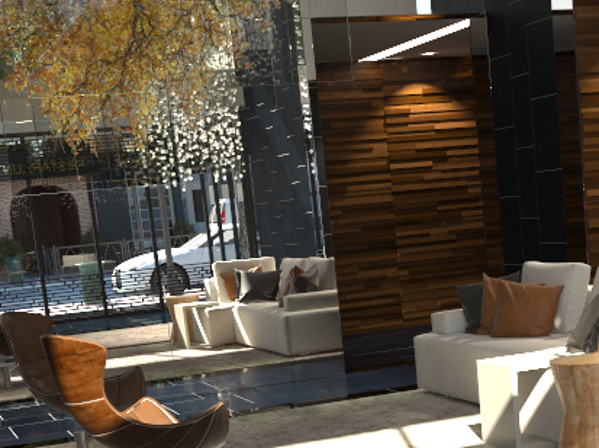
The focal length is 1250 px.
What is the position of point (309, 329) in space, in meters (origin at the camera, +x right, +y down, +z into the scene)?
(0.08, 0.85, 10.13)

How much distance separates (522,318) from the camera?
26.0ft

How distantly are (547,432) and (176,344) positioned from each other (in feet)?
13.1

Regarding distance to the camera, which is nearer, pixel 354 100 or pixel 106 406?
pixel 106 406

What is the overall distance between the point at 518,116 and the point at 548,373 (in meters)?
4.18

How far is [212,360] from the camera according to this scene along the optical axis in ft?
32.4

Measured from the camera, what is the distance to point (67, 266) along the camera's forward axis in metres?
9.54

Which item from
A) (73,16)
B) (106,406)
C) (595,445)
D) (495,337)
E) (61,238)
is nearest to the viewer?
(106,406)

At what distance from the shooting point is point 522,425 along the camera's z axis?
675 centimetres

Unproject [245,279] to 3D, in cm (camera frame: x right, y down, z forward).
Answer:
(-42, 44, 997)

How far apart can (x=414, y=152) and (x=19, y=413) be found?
579 centimetres

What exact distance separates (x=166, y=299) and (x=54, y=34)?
2180 millimetres

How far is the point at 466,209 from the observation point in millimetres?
13817

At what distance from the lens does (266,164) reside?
33.0 ft

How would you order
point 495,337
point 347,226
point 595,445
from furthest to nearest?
point 347,226
point 495,337
point 595,445

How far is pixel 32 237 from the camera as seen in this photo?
31.1 ft

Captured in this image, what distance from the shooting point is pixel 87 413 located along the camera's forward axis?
18.1 ft

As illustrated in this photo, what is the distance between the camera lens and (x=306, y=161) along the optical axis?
1015 cm

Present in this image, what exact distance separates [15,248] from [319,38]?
8.78ft

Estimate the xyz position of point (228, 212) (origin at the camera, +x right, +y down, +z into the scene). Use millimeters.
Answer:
(-544, -71, 9938)

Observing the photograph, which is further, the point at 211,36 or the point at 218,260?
the point at 218,260

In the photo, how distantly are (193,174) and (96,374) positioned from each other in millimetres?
4512

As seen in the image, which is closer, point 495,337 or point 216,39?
point 495,337
